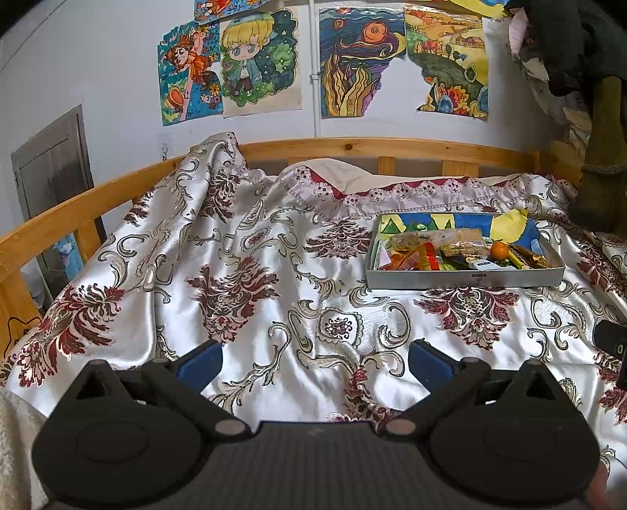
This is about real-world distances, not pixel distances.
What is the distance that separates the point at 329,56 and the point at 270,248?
64.2 centimetres

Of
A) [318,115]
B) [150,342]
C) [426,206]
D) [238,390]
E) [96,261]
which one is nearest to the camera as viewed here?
[150,342]

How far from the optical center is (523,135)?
692 mm

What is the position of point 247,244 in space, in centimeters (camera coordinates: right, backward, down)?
(-13.4, -55.5, -5.4)

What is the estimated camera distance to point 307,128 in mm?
810

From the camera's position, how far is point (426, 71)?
66.8 centimetres

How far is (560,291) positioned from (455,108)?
2.061 feet

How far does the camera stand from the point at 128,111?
82.0 cm

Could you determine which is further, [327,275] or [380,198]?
[380,198]

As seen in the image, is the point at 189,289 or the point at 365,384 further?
the point at 189,289

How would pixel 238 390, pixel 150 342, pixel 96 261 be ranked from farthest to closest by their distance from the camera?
1. pixel 96 261
2. pixel 238 390
3. pixel 150 342

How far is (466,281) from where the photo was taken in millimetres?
413

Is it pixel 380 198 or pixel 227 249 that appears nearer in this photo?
pixel 227 249

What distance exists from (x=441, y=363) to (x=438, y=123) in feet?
2.84

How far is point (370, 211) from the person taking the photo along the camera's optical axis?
2.376ft

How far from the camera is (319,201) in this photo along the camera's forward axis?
0.69 m

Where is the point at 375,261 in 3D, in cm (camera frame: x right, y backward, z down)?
(10.3, -49.6, -1.8)

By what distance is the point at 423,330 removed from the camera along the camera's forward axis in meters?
0.36

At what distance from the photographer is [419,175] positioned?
0.77 m

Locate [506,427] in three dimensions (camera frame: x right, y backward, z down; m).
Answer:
(0.045, -0.050, 0.037)

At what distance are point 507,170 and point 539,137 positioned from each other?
0.21 m

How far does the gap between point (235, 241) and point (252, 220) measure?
0.242ft

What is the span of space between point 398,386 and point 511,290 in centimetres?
25.8
